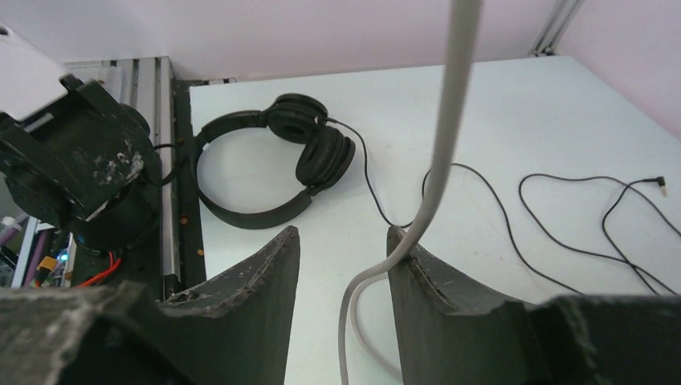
Estimate the camera's range to the spot at <553, 285>.
It's 34.8 centimeters away.
Estimate the camera's range to the spot at <150, 55>.
It's 51.5 centimeters away.
Estimate the camera's range to the spot at <405, 164>.
It's 43.3 centimeters away.
Estimate the camera's range to the spot at <408, 166>.
It's 43.2 centimeters away.
Estimate the camera's range to the spot at <565, 195>.
It's 43.1 centimeters away.
Estimate the camera's range to the spot at <128, 41>.
It's 49.2 centimeters away.
Is the spot at <171, 191> at less than 23 centimeters from the camera? Write 1 for yes and 0 for no.
0
